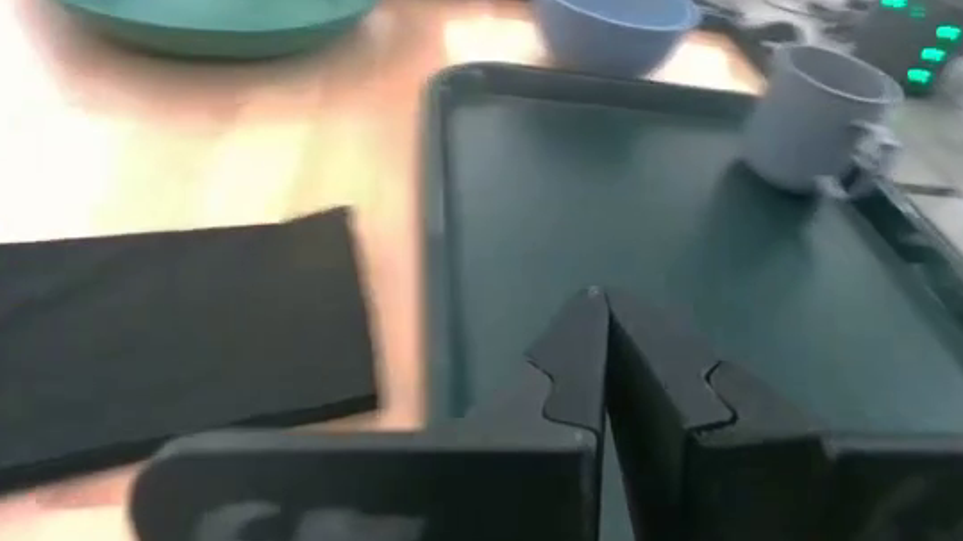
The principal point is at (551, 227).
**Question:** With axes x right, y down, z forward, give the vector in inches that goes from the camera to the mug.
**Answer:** (7.3, -2.9, 15.9)

